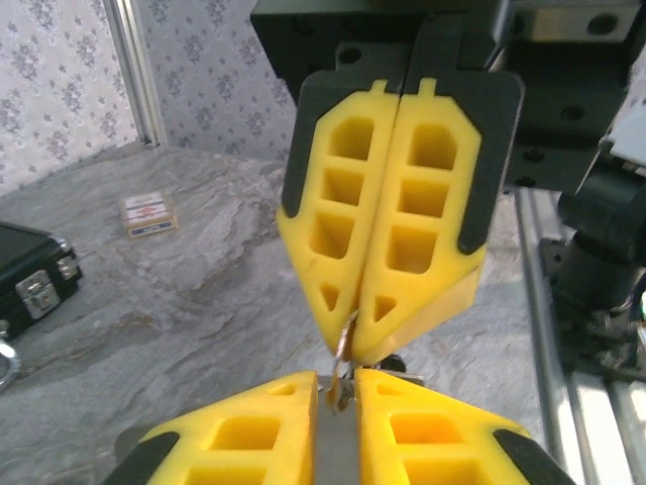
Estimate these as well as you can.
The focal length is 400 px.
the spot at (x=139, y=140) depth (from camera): 32.9in
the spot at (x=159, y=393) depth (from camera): 12.1in
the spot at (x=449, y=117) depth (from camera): 3.4in
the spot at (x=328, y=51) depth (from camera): 4.5in
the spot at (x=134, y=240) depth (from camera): 18.9in
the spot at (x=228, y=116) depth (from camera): 30.7in
